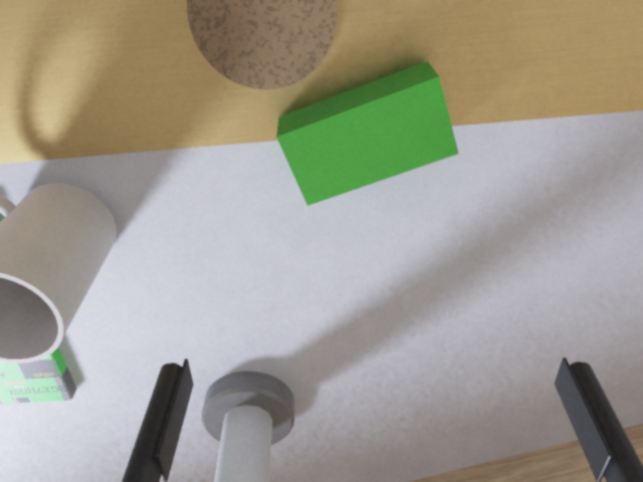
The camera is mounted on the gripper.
Along the direction of approach, how far does the mug at column 49, row 263 lie ahead of the tips?
Options: 41 cm | 65 cm | 16 cm | 26 cm
-> 16 cm
Estimate the distance from the fingertips to the point at column 44, row 362.
Options: 43 cm | 24 cm | 76 cm | 14 cm
-> 43 cm
Fingertips to the block at column 368, row 134: how far?
Options: 16 cm | 11 cm | 8 cm | 22 cm
-> 22 cm
how far ahead of the gripper tips is the coaster at column 263, row 38 along its axis
Options: 12 cm | 25 cm
-> 25 cm
